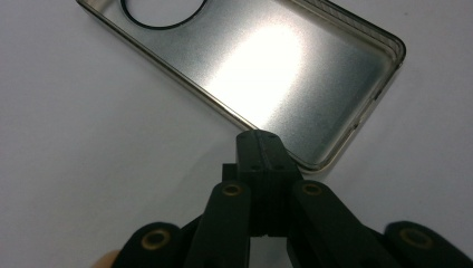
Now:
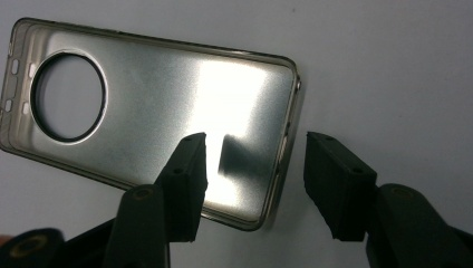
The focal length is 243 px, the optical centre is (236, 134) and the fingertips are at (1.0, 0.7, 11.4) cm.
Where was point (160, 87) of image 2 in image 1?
[260, 18]
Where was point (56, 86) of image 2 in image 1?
out of view
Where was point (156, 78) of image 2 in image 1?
[260, 10]
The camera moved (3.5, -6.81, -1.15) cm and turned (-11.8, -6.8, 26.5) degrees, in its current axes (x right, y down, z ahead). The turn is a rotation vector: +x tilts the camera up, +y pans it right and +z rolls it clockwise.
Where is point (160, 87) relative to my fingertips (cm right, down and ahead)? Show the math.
Same point in image 1: (260, 18)
Lens distortion: small
Without the rotation = (260, 18) rotated by (11.8, 6.8, -26.5) degrees = (219, -56)
Parallax in y = -56 - 87 = -143 px
Pixels from centre = -56 - 134 = -190 px
Depth = (focal length × move down - pixels from centre × move ahead) / parallax = (243 × (-6.81) - (-190) × (-1.15)) / (-143) = (-1654.83 - 218.5) / (-143) = -1873.33 / (-143) = 13.1 cm
Right of the camera = (x - centre x) × depth / focal length = (160 - 236) × 13.1 / 243 = -4.1 cm
Down from the camera = (y - centre y) × depth / focal length = (87 - 134) × 13.1 / 243 = -2.5 cm
Offset = (right, down, depth) - fingertips = (-4.1, -2.5, 13.1) - (1.0, 0.7, 11.4) = (-5.1, -3.2, 1.7) cm
If I closed now, would that point be between the fingertips? no
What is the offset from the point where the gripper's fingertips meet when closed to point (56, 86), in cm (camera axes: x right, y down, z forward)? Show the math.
Same point in image 1: out of view, so can't triangulate
Depth ≈ 15.2 cm
Right of the camera = (x - centre x) × depth / focal length = (56 - 236) × 15.2 / 243 = -11.3 cm
Down from the camera = (y - centre y) × depth / focal length = (86 - 134) × 15.2 / 243 = -3.0 cm
Offset = (right, down, depth) - fingertips = (-11.3, -3.0, 15.2) - (1.0, 0.7, 11.4) = (-12.3, -3.7, 3.8) cm
If I closed now, would that point be between the fingertips? no
